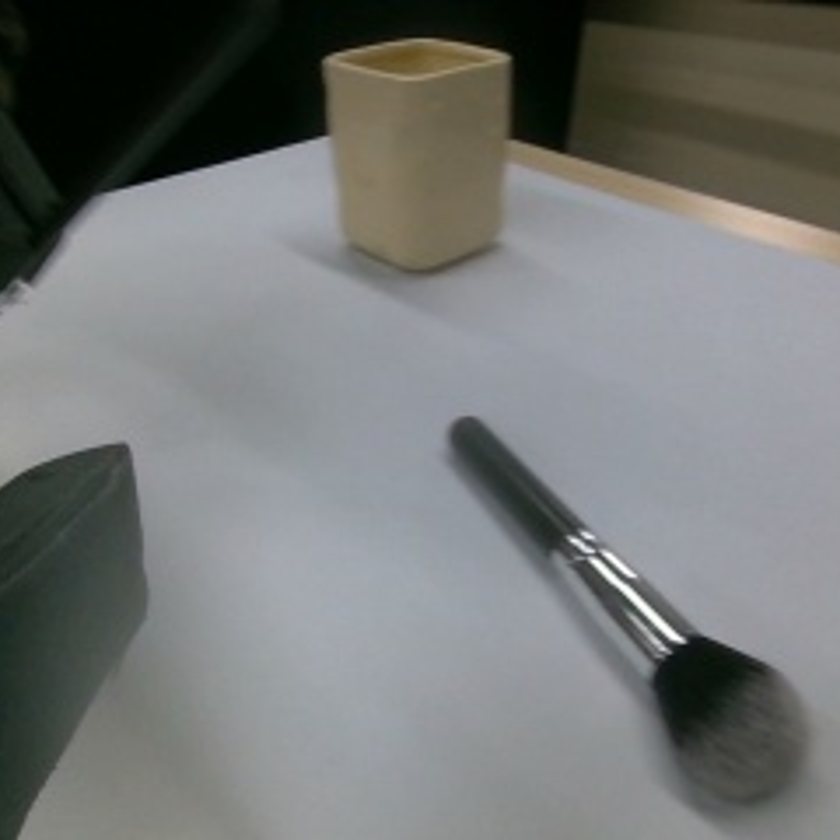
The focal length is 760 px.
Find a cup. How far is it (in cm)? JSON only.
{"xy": [414, 92], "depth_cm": 37.4}
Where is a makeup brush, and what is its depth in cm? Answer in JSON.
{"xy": [729, 701], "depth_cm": 18.4}
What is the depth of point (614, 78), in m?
1.615
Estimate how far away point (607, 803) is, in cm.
19.0
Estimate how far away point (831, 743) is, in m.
0.201
